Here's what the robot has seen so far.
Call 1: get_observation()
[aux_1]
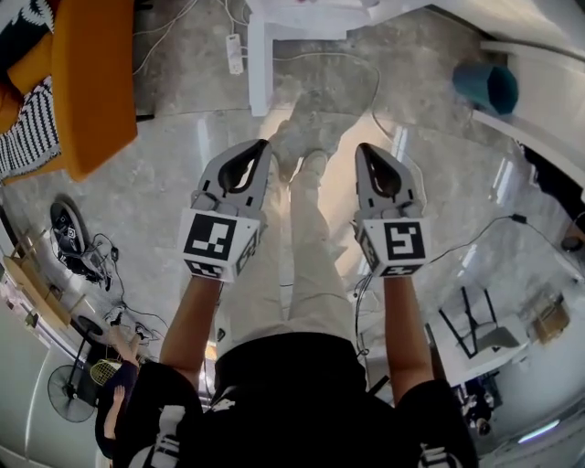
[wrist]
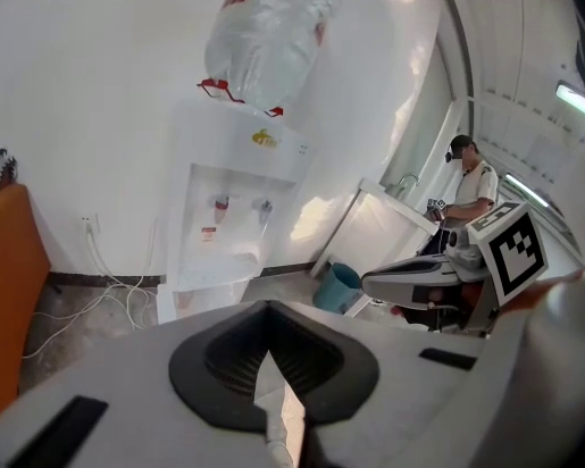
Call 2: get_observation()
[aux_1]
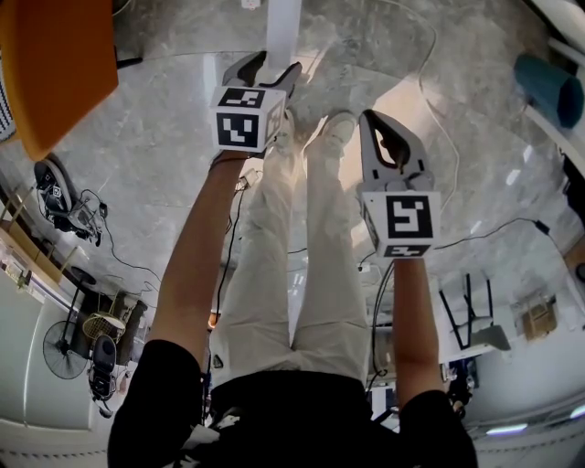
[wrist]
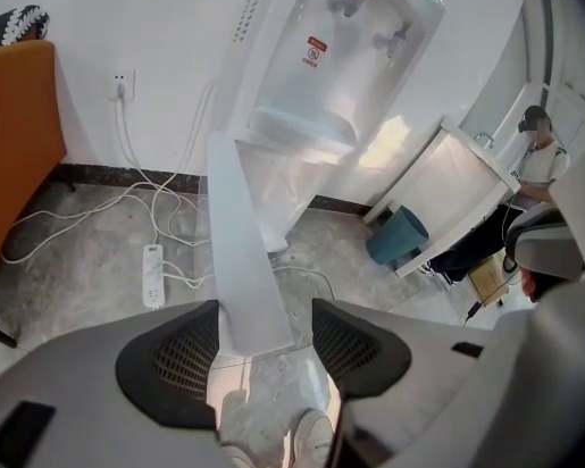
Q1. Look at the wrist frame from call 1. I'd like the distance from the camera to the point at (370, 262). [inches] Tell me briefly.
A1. Around 42.2 in.

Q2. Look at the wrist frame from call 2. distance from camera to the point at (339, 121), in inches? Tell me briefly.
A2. 12.1 in.

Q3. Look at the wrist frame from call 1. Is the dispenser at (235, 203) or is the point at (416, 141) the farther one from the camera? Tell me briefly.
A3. The point at (416, 141) sits farther back.

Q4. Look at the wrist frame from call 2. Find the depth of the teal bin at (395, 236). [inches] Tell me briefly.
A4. The depth is 32.5 in.

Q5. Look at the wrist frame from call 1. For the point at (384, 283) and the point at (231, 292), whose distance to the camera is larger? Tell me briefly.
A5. I'd go with the point at (231, 292).

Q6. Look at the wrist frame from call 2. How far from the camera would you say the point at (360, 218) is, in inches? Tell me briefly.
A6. Around 46.6 in.

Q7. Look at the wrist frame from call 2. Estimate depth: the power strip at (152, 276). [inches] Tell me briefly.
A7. Its depth is about 14.1 in.

